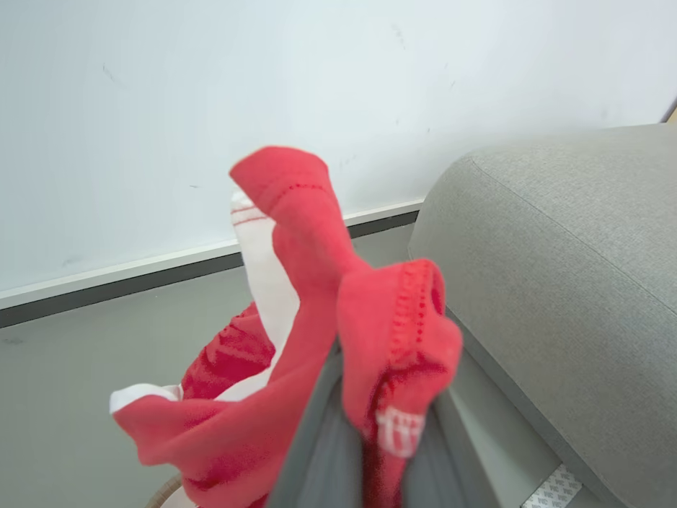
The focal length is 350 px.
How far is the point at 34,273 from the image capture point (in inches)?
22.62

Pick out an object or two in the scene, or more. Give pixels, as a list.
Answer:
- clothing (333, 296)

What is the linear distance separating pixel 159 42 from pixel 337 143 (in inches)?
12.65

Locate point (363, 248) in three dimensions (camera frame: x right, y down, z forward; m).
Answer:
(0.062, -0.012, 0.853)

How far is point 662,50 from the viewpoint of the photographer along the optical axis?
100.3 cm

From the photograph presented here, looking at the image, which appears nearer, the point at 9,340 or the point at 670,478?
the point at 670,478

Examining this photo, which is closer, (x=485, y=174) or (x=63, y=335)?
(x=485, y=174)

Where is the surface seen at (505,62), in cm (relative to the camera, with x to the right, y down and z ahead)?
(36.8, -42.2, 75.0)

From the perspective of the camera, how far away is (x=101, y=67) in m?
0.46

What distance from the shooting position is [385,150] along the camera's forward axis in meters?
0.76

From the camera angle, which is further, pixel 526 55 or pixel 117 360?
pixel 526 55

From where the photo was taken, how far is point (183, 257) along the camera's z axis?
67.4 centimetres

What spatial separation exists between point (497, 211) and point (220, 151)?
0.45m

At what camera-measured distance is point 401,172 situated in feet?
2.70

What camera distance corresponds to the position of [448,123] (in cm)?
78.8

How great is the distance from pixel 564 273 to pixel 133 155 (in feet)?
2.01

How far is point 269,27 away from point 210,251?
0.39 metres

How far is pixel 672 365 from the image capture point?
0.32 m
